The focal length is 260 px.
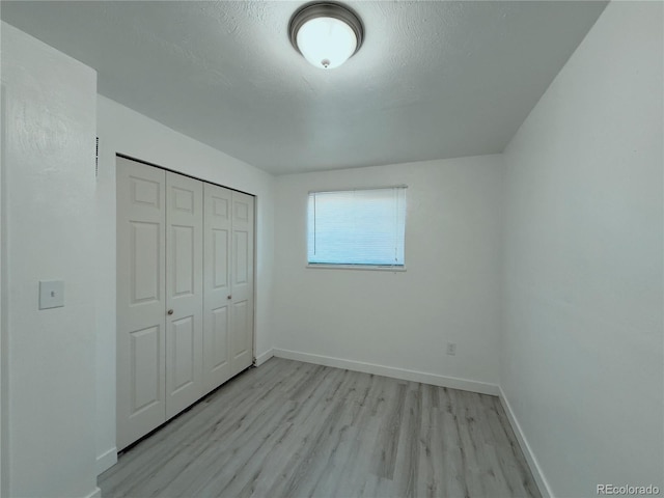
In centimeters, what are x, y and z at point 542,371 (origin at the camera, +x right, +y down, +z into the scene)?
(122, 72, 153)

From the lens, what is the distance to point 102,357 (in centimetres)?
161

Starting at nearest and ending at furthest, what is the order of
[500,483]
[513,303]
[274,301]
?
[500,483] → [513,303] → [274,301]

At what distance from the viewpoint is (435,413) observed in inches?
88.5

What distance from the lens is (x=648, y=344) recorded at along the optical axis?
0.79 meters

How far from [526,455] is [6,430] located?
9.11ft

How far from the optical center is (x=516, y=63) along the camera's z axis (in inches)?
50.5

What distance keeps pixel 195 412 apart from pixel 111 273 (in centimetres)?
137

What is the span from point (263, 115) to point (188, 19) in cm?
77

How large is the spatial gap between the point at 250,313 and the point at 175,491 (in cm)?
169

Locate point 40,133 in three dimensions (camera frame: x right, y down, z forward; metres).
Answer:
(-1.33, -0.53, 1.20)

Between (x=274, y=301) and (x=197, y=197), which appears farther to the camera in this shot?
(x=274, y=301)

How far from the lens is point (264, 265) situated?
322 cm

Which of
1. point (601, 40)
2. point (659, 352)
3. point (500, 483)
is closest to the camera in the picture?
point (659, 352)

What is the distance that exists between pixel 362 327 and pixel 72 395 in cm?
237

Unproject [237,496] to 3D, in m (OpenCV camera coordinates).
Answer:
(-0.53, 1.39, 1.48)

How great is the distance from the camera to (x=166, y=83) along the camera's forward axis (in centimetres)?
147

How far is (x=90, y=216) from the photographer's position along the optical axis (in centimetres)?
139

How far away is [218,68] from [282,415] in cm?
247

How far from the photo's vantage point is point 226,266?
2.68 meters

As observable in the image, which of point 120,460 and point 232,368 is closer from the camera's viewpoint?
point 120,460

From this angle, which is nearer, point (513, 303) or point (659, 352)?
point (659, 352)

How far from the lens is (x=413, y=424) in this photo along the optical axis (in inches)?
82.7
